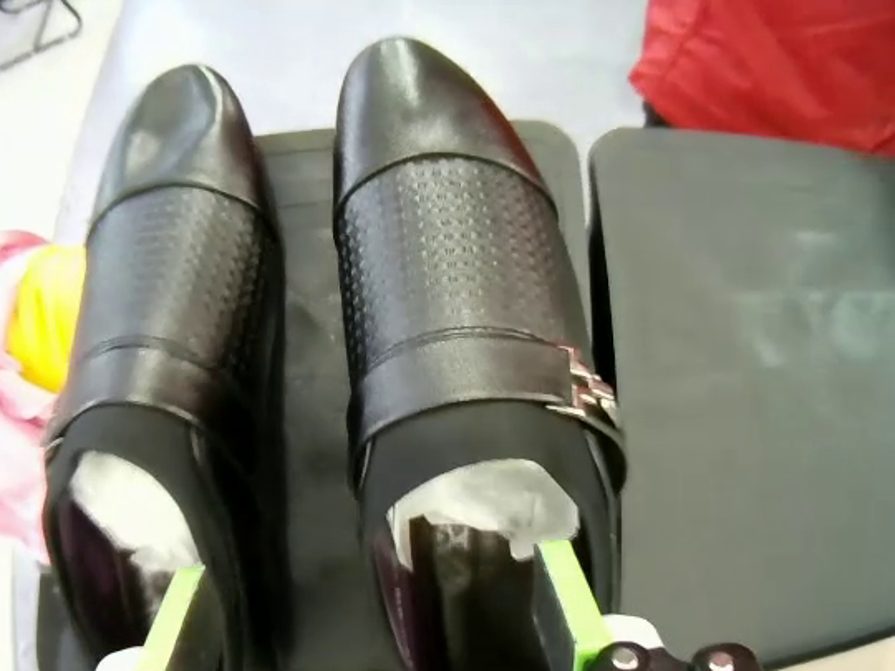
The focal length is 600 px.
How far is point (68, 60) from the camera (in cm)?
175.1
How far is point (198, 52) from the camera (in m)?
1.65
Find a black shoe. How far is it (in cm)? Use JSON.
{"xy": [461, 304], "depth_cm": 16.9}
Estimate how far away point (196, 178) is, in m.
0.21
